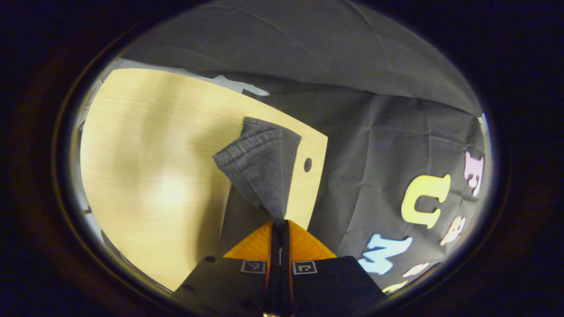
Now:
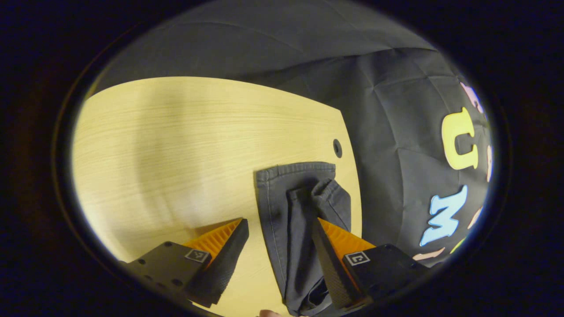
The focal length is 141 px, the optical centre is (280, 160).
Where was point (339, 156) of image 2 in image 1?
[306, 170]
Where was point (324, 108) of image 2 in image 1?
[312, 133]
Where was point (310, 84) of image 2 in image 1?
[321, 105]
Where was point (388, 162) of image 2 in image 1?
[349, 192]
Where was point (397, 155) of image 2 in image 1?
[359, 189]
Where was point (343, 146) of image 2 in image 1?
[314, 165]
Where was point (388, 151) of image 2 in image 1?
[352, 183]
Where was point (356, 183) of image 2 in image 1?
[312, 197]
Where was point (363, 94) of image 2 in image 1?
[358, 131]
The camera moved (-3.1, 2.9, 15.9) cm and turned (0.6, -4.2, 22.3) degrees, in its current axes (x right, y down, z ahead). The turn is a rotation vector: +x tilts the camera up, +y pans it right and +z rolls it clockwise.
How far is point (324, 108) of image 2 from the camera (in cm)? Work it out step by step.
Match in image 1: (312, 133)
Lens distortion: too large to triangulate
Estimated depth ≈ 42.4 cm
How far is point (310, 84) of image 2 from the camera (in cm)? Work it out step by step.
Match in image 1: (321, 105)
Lens distortion: too large to triangulate
Estimated depth ≈ 89.3 cm
